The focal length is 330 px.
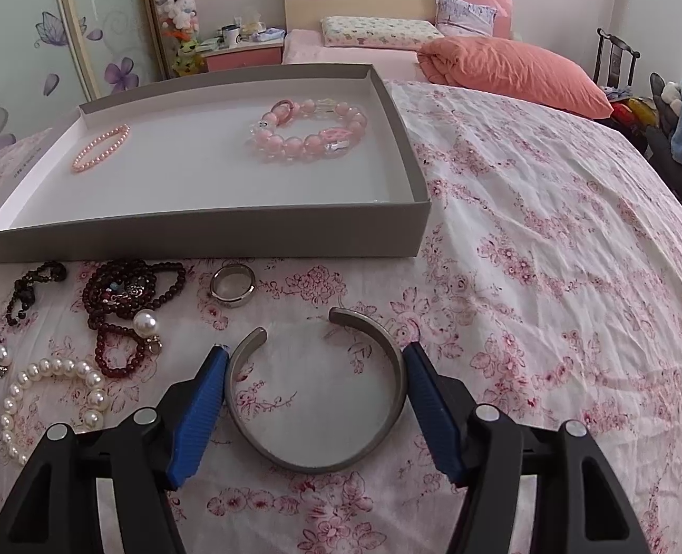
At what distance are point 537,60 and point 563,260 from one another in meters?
1.132

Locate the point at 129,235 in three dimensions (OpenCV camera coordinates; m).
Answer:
(-0.101, -0.019, 0.132)

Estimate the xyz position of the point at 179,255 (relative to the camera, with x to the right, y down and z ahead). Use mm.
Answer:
(-80, -10, 147)

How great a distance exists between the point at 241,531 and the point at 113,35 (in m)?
1.997

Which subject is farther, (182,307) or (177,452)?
(182,307)

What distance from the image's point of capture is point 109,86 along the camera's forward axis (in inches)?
44.07

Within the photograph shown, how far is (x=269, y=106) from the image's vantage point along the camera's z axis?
25.2cm

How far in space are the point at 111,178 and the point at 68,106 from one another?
1366mm

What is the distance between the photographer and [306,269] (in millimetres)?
152

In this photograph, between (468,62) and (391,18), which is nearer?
(468,62)

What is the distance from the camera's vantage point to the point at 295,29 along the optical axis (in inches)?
60.05

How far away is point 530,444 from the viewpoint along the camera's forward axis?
66 millimetres

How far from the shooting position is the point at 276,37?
4.761 ft

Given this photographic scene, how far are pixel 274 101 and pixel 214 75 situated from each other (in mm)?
70

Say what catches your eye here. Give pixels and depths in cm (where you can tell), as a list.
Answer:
- tray [191, 239]: 13.7 cm
- steel ring [233, 287]
- wide grey metal cuff [317, 463]: 10.1 cm

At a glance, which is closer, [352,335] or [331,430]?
[331,430]

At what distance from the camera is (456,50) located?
32.50 inches

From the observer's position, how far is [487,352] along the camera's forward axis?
126 millimetres
